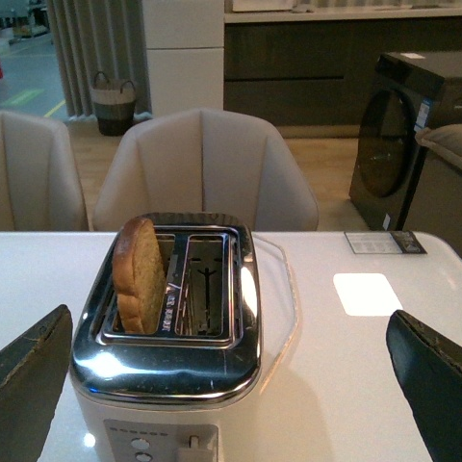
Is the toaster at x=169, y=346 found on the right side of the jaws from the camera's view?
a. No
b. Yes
a.
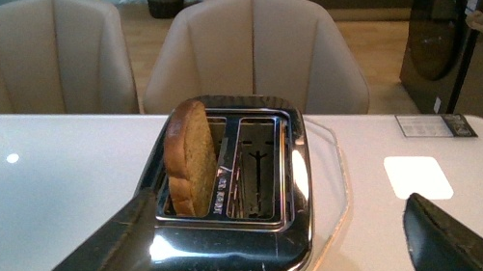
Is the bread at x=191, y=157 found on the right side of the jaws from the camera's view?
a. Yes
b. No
b.
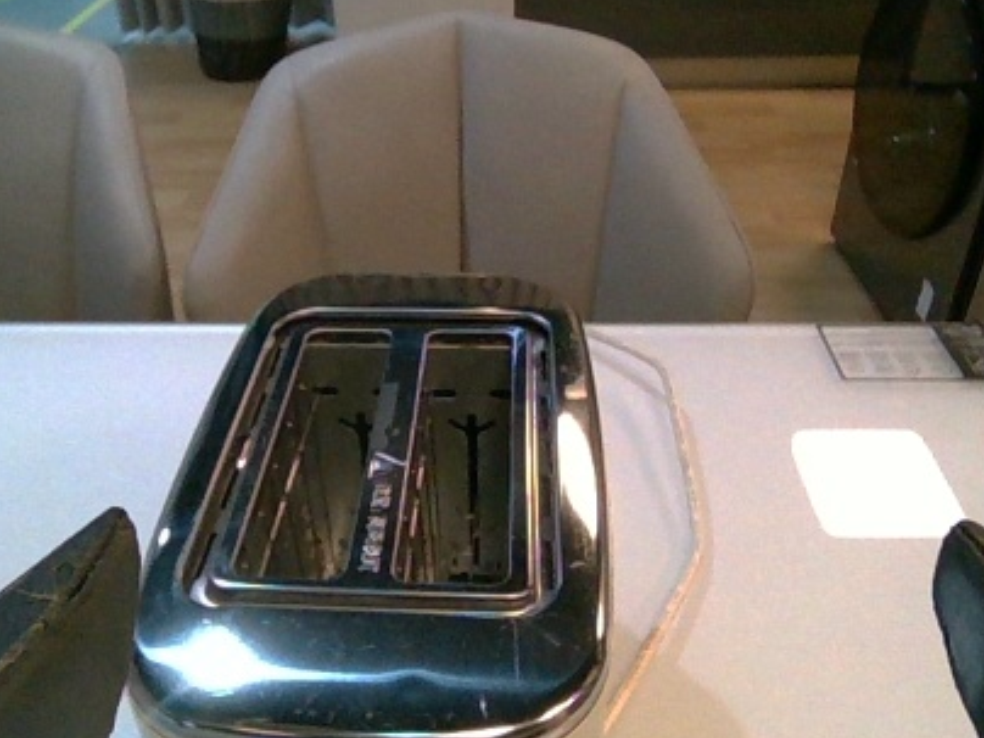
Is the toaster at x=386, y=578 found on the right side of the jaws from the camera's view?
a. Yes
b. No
b.
